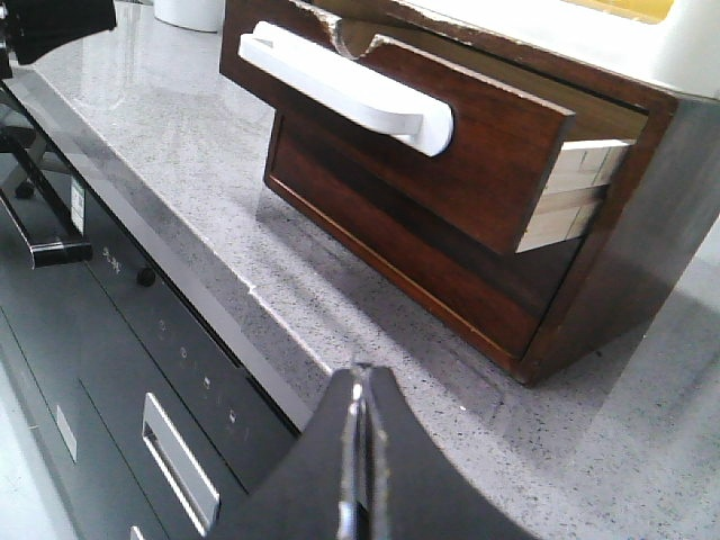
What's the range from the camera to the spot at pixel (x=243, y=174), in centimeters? 59.5 centimeters
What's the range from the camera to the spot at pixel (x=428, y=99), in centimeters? 30.7 centimeters
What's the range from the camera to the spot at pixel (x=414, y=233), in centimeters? 43.9 centimeters
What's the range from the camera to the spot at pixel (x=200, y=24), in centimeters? 118.1 centimeters
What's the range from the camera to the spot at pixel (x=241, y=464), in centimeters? 48.0 centimeters
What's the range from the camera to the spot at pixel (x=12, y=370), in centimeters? 120.0 centimeters
